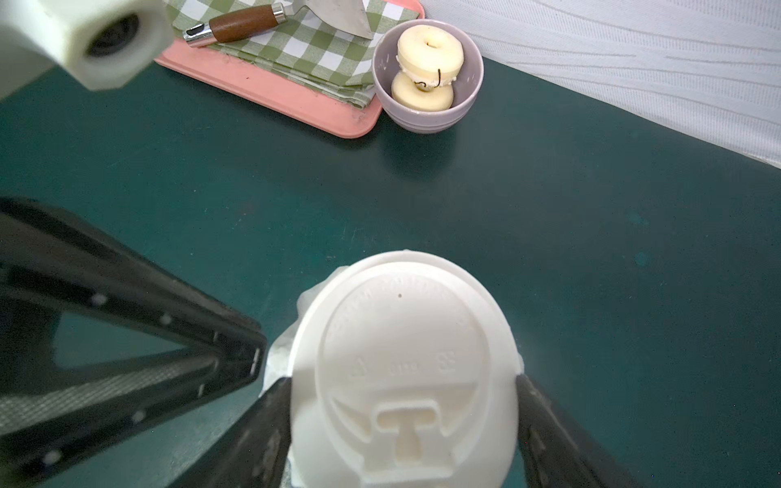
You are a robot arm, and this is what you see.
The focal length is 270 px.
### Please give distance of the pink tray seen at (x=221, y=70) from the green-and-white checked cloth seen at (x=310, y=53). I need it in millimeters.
Just about 116 mm.

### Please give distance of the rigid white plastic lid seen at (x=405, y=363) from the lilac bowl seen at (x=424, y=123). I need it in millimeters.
Just about 255 mm.

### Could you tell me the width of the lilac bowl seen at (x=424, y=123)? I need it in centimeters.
Somewhere near 11.8 cm.

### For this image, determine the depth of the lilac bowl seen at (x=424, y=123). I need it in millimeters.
The lilac bowl seen at (x=424, y=123) sits about 292 mm away.

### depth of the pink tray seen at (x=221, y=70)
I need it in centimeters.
Looks like 35.3 cm.

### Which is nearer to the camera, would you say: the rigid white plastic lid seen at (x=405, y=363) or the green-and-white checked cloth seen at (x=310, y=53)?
I'd say the rigid white plastic lid.

